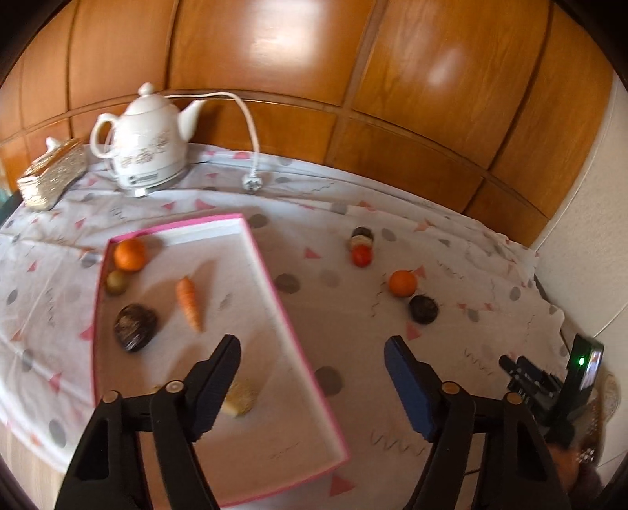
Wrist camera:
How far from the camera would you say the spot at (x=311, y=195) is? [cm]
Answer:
42.3
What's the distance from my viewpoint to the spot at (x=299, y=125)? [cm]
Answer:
41.2
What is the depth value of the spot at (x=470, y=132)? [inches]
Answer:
14.8
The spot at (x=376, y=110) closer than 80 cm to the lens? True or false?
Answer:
True
